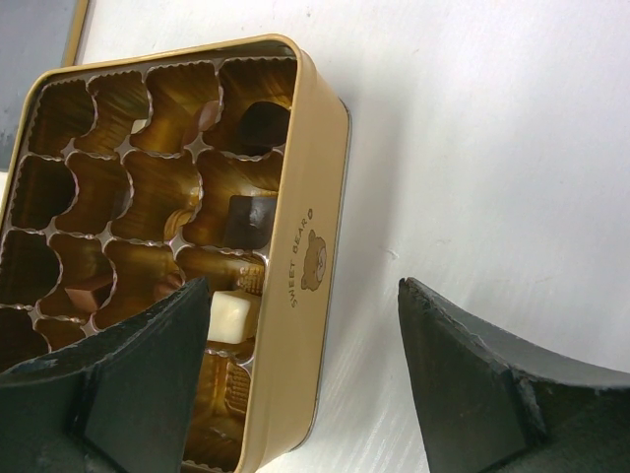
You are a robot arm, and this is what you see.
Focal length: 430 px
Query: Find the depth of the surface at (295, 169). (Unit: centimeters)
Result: Around 17 centimeters.
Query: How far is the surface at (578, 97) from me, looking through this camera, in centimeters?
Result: Around 18 centimeters.
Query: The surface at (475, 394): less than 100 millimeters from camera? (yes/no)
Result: Yes.
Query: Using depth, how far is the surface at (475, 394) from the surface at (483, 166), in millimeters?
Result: Around 130 millimeters.
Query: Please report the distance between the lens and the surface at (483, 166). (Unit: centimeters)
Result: Around 19 centimeters.
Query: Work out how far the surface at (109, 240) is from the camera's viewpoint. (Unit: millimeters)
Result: Around 196 millimeters.
